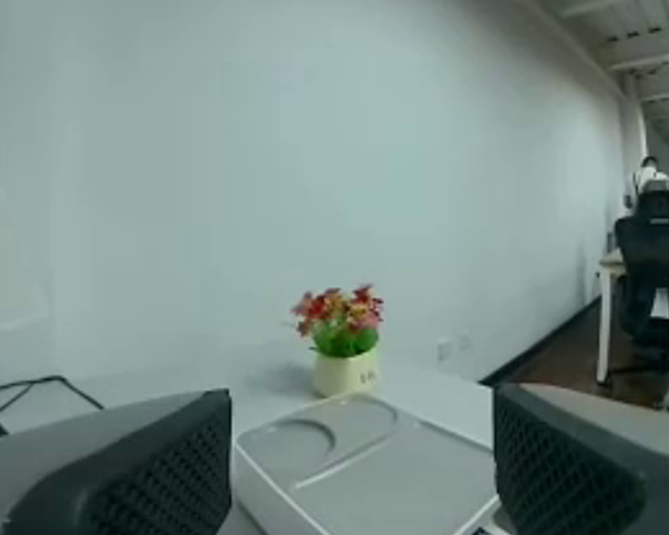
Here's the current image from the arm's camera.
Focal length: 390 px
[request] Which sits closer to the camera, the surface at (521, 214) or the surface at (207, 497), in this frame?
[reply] The surface at (207, 497) is closer.
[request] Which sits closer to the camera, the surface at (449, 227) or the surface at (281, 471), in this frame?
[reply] The surface at (281, 471) is closer.
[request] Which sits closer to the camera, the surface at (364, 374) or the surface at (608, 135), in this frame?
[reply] The surface at (364, 374) is closer.
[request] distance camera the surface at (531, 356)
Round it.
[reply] 9 feet.
